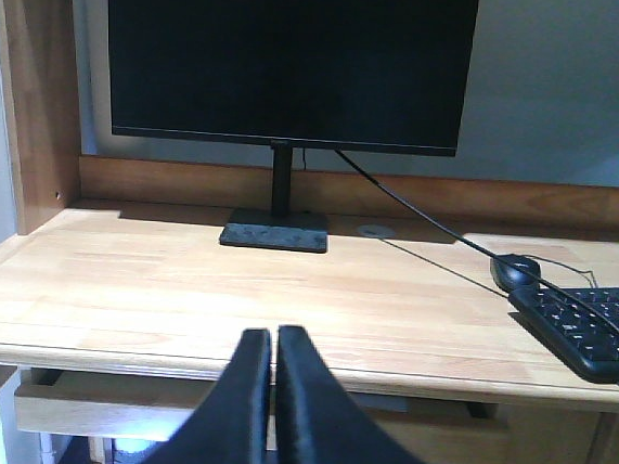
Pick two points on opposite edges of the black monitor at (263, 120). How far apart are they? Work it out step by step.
Real size ≈ 55.7 cm
Edges: (112, 120), (460, 120)
Size in pixels = 460 - 112 = 348 px
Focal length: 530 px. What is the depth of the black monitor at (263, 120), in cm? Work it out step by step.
Depth = focal length × real size / size in pixels = 530 × 55.7 / 348 = 84.8 cm
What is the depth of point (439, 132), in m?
0.859
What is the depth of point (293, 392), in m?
0.087
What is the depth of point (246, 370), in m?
0.093
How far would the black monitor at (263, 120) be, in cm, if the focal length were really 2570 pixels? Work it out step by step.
Depth = focal length × real size / size in pixels = 2570 × 55.7 / 348 = 411.3 cm
